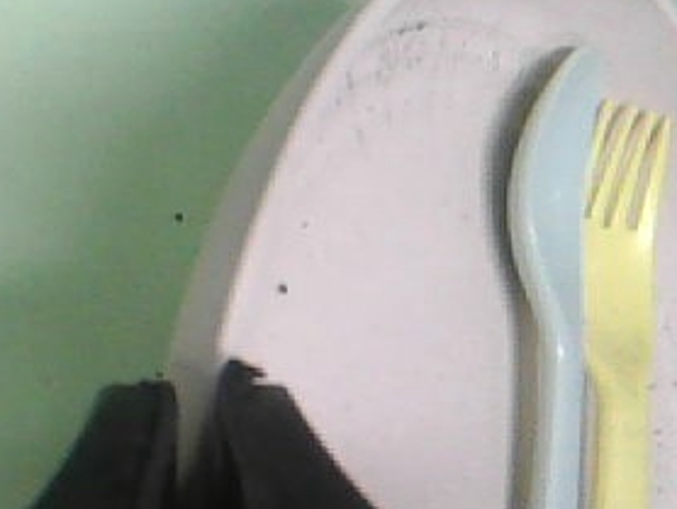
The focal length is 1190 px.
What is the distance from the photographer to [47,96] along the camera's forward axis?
22.2 centimetres

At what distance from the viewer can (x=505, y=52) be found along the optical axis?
0.228 m

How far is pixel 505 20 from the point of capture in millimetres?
226

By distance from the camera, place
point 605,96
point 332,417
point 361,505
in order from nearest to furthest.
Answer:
point 361,505 → point 332,417 → point 605,96

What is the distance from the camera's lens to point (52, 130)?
0.221 metres

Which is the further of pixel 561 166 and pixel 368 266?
pixel 561 166

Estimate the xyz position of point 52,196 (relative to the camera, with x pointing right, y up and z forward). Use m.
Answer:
(-0.053, 0.011, 0.217)

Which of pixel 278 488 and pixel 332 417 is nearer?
pixel 278 488

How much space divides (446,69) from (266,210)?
0.081m

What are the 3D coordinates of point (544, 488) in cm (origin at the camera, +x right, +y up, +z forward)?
(3.7, -4.2, 22.6)

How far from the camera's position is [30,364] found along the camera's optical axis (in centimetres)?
20.6

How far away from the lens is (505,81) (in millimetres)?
230

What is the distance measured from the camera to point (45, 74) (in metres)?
0.223

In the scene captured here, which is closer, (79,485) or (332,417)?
(79,485)

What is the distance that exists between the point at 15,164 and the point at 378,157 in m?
0.067

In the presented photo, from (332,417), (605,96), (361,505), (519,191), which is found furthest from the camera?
(605,96)

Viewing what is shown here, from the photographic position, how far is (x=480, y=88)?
225 mm

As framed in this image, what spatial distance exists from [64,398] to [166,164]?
5.2 cm

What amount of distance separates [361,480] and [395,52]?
0.235ft

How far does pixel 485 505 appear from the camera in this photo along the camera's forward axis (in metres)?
0.218

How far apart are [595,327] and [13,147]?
11.6 centimetres

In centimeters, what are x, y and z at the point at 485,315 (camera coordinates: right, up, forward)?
(2.6, -1.1, 22.4)

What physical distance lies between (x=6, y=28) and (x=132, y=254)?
1.96 inches
